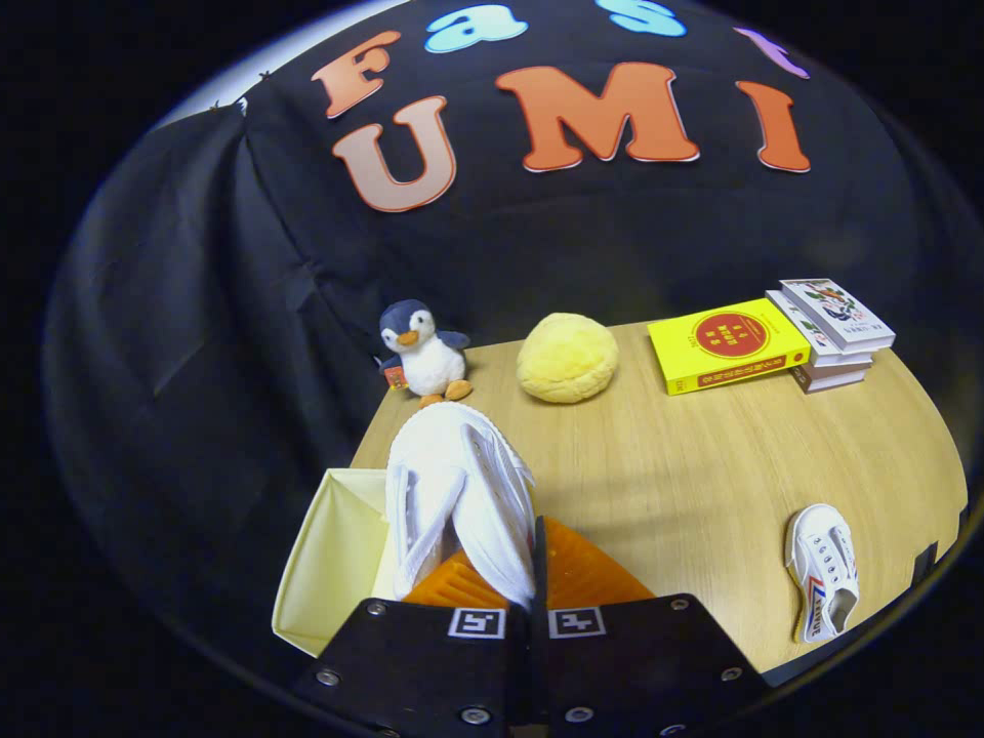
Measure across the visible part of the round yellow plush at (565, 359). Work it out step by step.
Physical size ≈ 14.9 cm
Endpoints: (525, 341), (611, 380)
Size in pixels = √((611 − 525)² + (380 − 341)²) = 94 px
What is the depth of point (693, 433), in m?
0.434
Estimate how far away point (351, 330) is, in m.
0.896
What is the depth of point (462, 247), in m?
0.689
